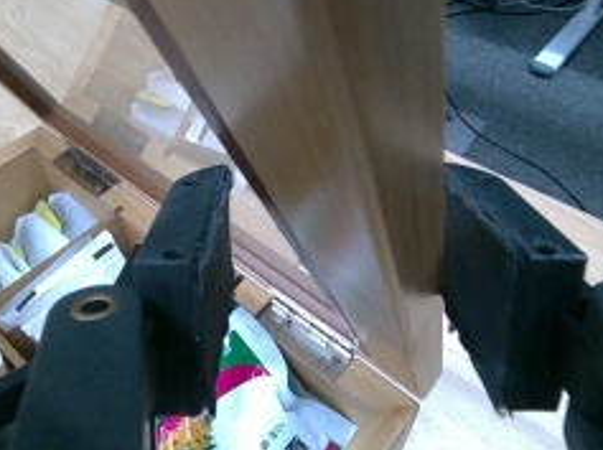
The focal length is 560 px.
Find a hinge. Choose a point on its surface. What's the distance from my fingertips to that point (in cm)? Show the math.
Where the fingertips would meet: pixel (330, 200), depth ≈ 11.2 cm
Hinge: pixel (296, 331), depth ≈ 20.8 cm
Ahead = object depth - fingertip depth = 20.8 - 11.2 = 9.6 cm
Right of the fingertips ≈ -0.5 cm
Down from the fingertips ≈ 5.5 cm
Total distance = √(ahead² + right² + down²) = √(9.6² + (-0.5)² + 5.5²) = 11.1 cm
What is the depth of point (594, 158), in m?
1.304
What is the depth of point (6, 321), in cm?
21.7
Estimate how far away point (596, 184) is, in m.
1.250
